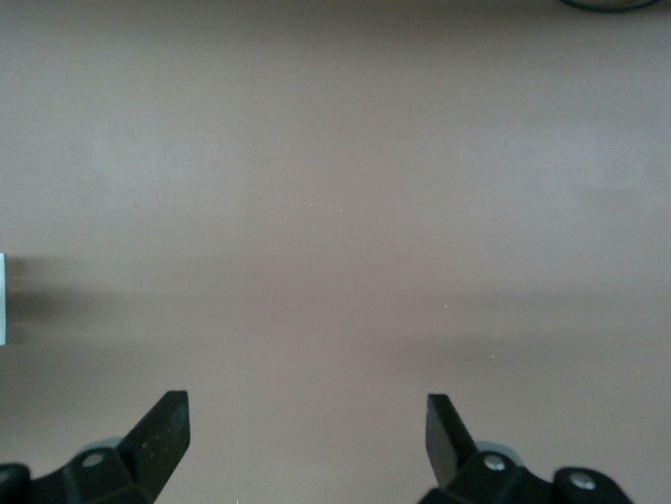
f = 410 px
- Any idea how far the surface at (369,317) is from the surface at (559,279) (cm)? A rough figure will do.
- approx. 27 cm
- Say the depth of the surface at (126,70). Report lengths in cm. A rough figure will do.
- approx. 53 cm
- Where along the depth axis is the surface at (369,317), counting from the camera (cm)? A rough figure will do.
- approx. 56 cm
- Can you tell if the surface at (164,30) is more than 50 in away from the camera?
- no
